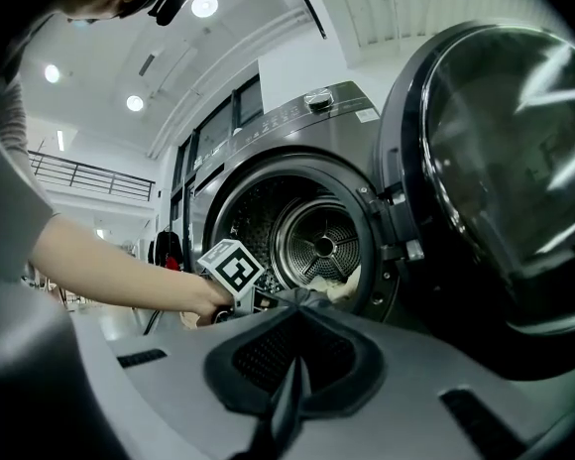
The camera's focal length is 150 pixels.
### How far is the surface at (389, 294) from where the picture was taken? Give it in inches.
Its depth is about 7.5 inches.

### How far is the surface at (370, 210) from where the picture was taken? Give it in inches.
Its depth is about 7.7 inches.

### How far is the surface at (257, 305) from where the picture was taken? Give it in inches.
Its depth is about 9.3 inches.

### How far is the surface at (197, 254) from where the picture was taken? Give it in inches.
Its depth is about 16.9 inches.

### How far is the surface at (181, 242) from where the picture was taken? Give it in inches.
Its depth is about 111.9 inches.

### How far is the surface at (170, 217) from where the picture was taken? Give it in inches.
Its depth is about 133.7 inches.

